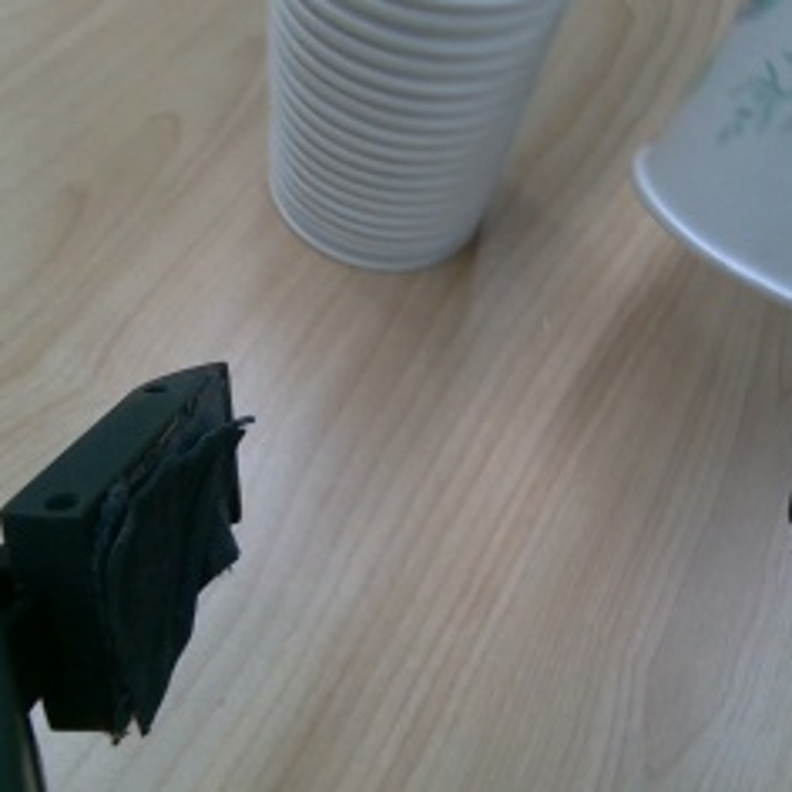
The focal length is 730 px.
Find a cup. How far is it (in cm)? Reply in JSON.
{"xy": [404, 72], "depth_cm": 16.2}
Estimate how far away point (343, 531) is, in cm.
18.9
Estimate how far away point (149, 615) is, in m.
0.074
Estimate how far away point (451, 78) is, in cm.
16.5
